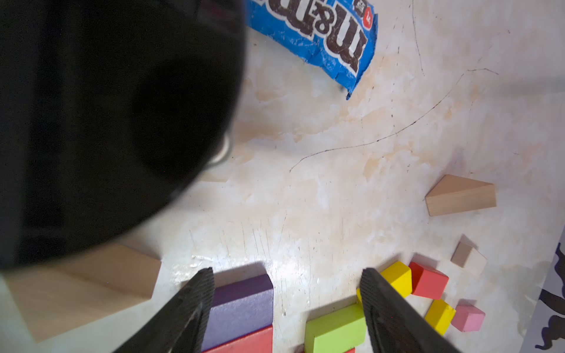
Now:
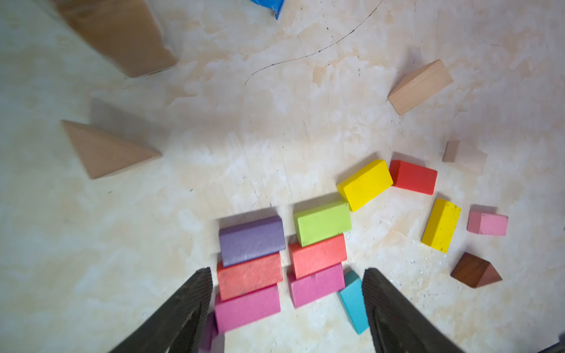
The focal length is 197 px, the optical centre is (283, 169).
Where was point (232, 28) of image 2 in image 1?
[290, 98]
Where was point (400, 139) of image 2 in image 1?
[423, 239]
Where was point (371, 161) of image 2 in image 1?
[394, 262]
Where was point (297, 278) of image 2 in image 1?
out of view
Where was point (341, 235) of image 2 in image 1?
[352, 349]
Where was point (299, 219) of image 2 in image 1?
[316, 338]
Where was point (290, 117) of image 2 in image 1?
[329, 214]
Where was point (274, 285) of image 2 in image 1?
out of view
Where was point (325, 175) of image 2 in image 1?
[348, 278]
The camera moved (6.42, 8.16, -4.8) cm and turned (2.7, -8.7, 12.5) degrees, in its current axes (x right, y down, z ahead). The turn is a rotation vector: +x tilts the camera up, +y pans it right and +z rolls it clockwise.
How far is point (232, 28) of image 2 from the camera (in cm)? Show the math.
In image 1: (290, 98)
Lens distortion: small, but non-square pixels can throw off triangulation
Estimated depth ≈ 18.4 cm
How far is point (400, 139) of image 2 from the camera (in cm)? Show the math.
In image 1: (423, 239)
Lens distortion: small
Without the rotation = (423, 239) rotated by (-2.7, 8.7, -12.5) degrees = (492, 219)
Parallax in x = 492 - 400 = 92 px
Pixels from centre = 492 - 283 = 209 px
Depth = (focal length * move right - pixels from centre * move ahead) / parallax = (197 * 6.42 - 209 * (-4.8)) / 92 = (1264.74 - (-1003.2)) / 92 = 2267.94 / 92 = 24.7 cm
